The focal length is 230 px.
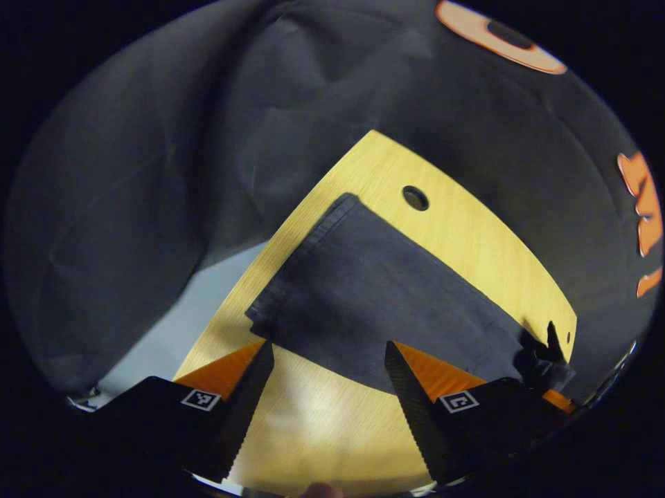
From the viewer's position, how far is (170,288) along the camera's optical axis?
2.025 ft

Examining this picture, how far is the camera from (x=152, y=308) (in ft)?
1.841

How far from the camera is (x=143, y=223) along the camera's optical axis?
1.114ft

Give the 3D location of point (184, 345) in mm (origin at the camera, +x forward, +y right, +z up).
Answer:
(718, -644, -472)

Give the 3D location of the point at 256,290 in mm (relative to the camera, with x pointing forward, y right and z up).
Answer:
(187, -68, -42)

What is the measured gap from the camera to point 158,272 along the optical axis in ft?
1.627

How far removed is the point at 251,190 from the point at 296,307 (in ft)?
1.859

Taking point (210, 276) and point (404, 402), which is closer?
point (404, 402)

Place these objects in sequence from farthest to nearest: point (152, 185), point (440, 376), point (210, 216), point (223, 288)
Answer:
1. point (223, 288)
2. point (210, 216)
3. point (152, 185)
4. point (440, 376)

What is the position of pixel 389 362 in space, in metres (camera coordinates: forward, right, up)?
(0.134, 0.041, -0.090)

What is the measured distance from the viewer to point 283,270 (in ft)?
0.642

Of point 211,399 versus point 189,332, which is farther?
point 189,332

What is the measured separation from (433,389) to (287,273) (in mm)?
157

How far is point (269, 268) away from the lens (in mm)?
196

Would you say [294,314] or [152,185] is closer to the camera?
[294,314]

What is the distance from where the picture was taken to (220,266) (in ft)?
2.870

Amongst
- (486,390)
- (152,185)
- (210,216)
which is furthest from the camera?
(210,216)

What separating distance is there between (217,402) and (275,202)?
68.4 centimetres

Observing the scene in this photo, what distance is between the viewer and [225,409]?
5.9 centimetres

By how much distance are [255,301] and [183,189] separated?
1.369 feet

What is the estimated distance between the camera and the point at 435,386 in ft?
0.257

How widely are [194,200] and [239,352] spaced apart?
0.520m

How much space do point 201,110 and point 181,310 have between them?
2.808 ft
